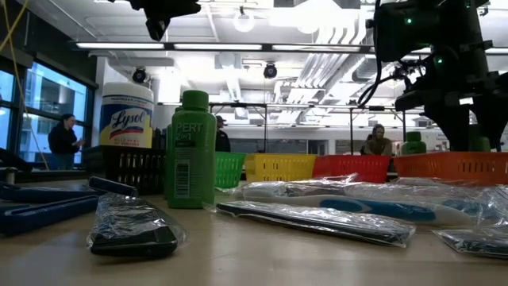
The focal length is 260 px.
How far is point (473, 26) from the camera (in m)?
0.34
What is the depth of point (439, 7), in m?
0.35
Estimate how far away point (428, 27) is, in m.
0.33
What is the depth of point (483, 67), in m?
0.34
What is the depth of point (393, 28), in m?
0.34
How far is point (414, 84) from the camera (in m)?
0.41
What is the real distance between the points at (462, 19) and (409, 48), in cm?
7.3
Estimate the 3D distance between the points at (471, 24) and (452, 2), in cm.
3.8
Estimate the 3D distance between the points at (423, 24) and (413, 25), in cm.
1.3
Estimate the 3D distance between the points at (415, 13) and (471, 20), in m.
0.07
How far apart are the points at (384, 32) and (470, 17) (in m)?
0.10
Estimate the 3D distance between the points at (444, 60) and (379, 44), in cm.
8.9
